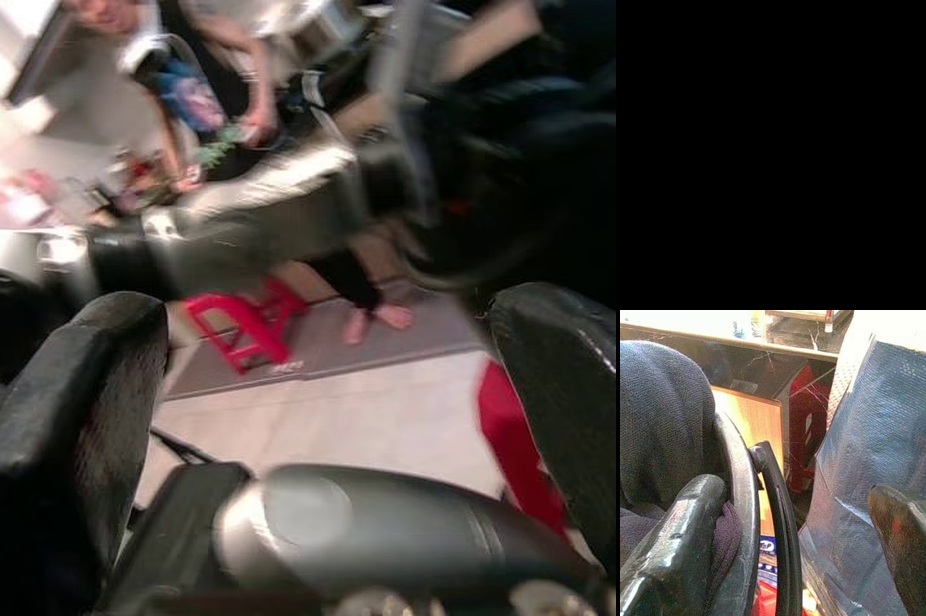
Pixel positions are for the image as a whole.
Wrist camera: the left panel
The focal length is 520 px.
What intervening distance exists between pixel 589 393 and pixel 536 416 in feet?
0.06

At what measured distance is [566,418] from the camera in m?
0.08

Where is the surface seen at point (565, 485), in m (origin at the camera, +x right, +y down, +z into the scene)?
(0.041, 0.028, 0.081)

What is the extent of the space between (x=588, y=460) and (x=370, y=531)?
43 mm

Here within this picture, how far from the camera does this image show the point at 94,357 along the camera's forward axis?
0.232 ft

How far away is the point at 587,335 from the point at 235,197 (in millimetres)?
246

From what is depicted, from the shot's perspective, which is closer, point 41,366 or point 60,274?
point 41,366

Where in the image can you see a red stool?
(252, 321)

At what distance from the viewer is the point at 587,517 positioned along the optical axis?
77mm

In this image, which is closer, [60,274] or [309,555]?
[309,555]

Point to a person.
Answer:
(231, 76)

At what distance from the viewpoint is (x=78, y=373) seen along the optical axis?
68 millimetres

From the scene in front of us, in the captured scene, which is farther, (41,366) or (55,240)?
(55,240)

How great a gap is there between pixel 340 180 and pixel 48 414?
0.806 ft

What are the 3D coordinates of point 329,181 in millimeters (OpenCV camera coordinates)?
(12, -70, 288)

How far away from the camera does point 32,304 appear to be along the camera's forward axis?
0.869 feet

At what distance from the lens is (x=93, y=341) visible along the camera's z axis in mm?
73

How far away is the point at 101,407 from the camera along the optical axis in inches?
2.70

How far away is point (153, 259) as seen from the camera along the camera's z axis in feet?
0.97
